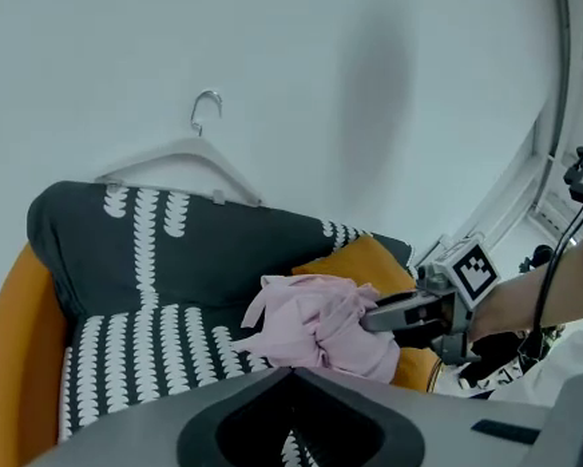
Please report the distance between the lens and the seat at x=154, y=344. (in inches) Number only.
14.3

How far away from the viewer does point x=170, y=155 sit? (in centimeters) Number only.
37.6

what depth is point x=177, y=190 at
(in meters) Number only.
0.415

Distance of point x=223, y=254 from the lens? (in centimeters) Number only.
49.0

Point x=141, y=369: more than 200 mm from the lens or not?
Yes

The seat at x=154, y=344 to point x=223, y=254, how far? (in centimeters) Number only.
27.7

